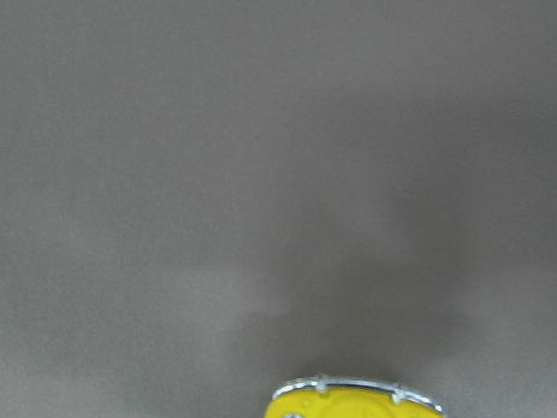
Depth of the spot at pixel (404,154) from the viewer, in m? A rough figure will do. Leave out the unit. 0.15
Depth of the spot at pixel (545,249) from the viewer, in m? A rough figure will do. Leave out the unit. 0.16
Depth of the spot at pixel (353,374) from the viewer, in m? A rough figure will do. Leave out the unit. 0.16
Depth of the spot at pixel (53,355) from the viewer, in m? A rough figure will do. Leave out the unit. 0.16
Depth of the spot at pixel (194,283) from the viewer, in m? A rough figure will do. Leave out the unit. 0.15
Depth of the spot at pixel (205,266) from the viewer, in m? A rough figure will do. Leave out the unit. 0.15
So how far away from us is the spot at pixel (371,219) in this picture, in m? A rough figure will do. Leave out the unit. 0.15
